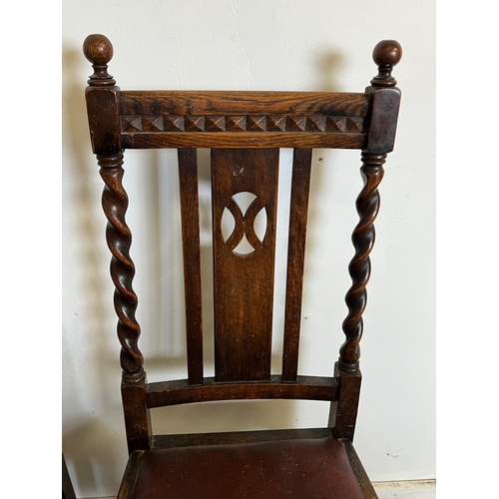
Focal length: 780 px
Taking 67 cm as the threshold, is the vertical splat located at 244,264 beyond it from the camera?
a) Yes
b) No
a
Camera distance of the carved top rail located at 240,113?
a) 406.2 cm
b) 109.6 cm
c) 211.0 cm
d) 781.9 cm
b
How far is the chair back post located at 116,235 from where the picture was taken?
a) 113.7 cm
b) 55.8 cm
a
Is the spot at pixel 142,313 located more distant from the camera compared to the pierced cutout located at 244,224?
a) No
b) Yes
b
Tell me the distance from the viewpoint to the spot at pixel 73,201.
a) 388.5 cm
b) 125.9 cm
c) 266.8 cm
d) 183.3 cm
b
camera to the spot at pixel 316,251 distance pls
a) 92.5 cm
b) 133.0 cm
b
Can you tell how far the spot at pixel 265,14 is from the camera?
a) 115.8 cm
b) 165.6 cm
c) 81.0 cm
a
